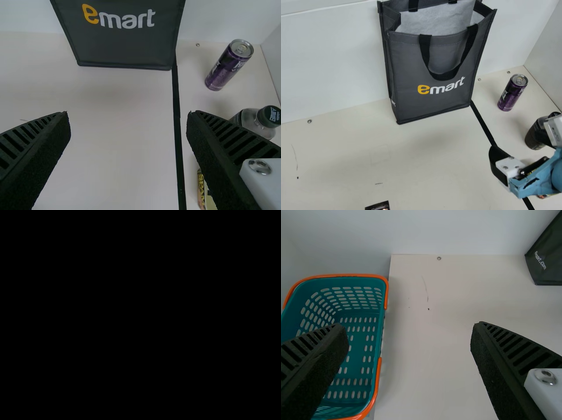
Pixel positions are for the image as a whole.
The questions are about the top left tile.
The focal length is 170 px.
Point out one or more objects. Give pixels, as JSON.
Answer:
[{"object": "SPAM tin", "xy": [206, 192]}]

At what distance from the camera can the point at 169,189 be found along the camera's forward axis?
398mm

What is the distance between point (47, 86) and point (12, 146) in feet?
1.576

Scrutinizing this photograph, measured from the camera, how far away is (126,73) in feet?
1.732

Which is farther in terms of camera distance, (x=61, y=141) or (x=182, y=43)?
(x=182, y=43)

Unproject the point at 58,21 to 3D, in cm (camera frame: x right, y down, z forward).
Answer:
(-26.4, -26.8, 54.6)

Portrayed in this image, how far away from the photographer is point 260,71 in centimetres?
55.5

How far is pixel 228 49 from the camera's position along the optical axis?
39.3cm

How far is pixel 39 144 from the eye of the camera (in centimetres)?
8.0

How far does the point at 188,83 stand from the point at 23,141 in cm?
49.1

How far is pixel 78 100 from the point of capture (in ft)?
1.589

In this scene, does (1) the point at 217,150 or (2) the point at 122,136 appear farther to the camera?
(2) the point at 122,136

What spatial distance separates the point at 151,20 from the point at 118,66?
0.661 ft

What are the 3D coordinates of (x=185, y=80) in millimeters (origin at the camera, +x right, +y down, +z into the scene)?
(136, -73, 526)

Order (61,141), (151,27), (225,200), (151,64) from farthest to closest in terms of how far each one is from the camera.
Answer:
(151,64) → (151,27) → (61,141) → (225,200)

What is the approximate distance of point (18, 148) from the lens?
0.257 feet

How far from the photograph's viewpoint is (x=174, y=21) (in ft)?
1.230

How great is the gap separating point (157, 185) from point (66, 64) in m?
0.435
